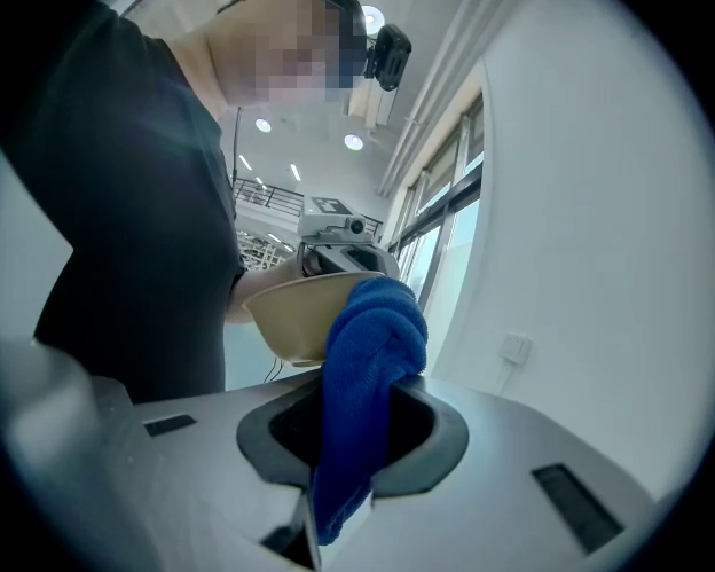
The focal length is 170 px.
Prompt: How far does point (331, 384) lie from the point of view of this shot?
Response: 0.08 m

Prompt: Depth comparison between point (392, 161) and point (472, 302): which is farther?
Response: point (392, 161)

Prompt: Depth of point (305, 181) from the viewer?
Response: 4.42 m

